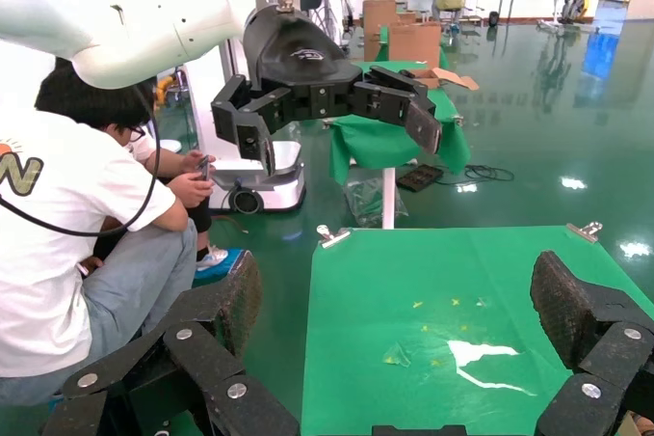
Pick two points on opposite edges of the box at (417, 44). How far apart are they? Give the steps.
Physical size ≈ 29.5 cm
Edge pixels: (389, 43), (440, 45)
Size in the image = √((440 - 389)² + (45 - 43)²) = 51 px
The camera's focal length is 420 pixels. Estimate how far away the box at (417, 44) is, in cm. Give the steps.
Depth = focal length × physical size / size in the image = 420 × 29.5 / 51 = 242.9 cm
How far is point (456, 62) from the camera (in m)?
4.65
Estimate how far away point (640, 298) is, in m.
0.73
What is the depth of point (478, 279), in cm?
77.5
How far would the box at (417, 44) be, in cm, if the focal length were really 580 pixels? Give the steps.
Depth = focal length × physical size / size in the image = 580 × 29.5 / 51 = 335.5 cm
